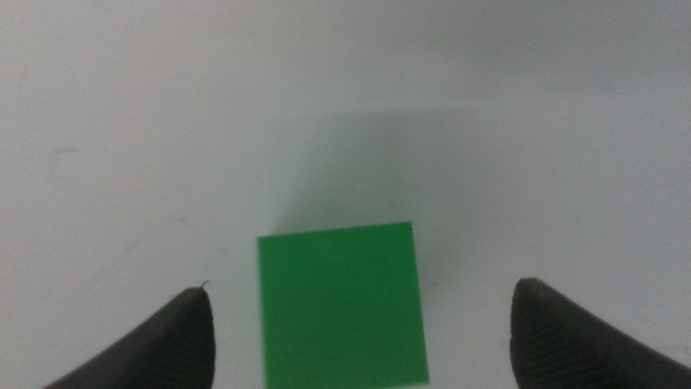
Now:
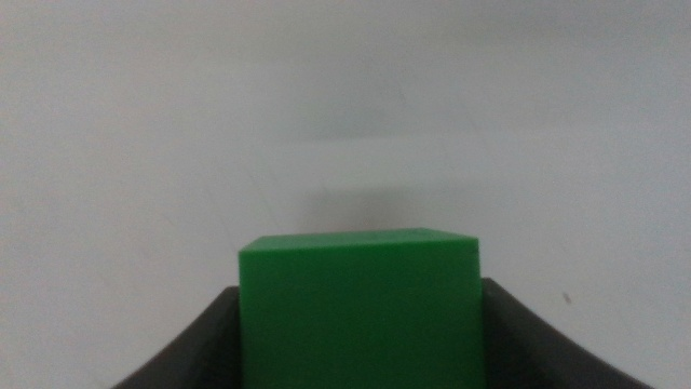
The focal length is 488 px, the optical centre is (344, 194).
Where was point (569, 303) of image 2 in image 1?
out of view
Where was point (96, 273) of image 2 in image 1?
out of view
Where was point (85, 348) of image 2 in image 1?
out of view
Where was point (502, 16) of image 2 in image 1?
out of view
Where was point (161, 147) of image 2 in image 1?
out of view
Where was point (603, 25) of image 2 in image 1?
out of view
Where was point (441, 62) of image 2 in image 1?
out of view
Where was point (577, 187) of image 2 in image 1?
out of view
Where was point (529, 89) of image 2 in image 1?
out of view
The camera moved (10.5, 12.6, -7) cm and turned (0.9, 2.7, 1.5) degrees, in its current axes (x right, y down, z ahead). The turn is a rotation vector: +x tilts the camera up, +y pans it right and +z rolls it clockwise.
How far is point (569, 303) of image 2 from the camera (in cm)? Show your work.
Match in image 1: out of view, so can't triangulate
Depth ≈ 27.8 cm
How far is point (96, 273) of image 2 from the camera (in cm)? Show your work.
Match in image 1: out of view, so can't triangulate
Depth ≈ 25.0 cm
